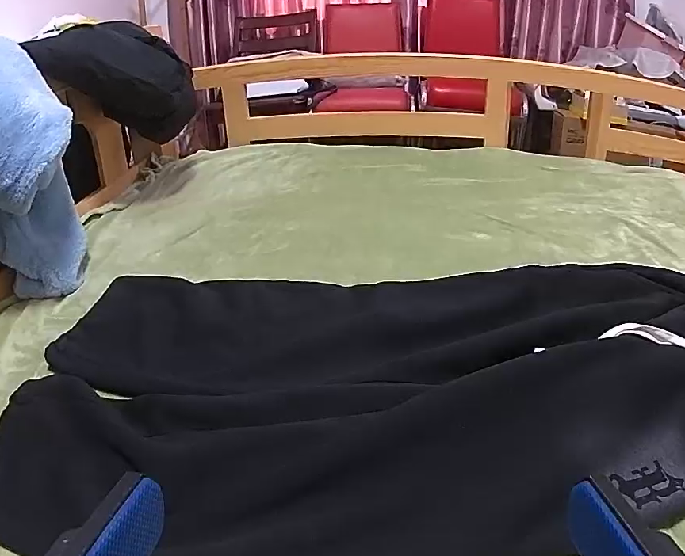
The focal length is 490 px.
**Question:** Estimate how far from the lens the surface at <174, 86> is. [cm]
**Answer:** 90.4 centimeters

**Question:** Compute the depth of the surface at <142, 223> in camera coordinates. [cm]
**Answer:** 93.7 centimeters

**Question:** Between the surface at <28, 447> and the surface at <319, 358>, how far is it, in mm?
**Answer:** 333 millimeters

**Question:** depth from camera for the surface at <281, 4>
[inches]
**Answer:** 86.9 inches

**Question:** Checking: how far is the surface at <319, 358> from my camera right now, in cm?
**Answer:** 52.2 centimeters

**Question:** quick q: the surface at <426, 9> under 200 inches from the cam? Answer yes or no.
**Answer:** Yes

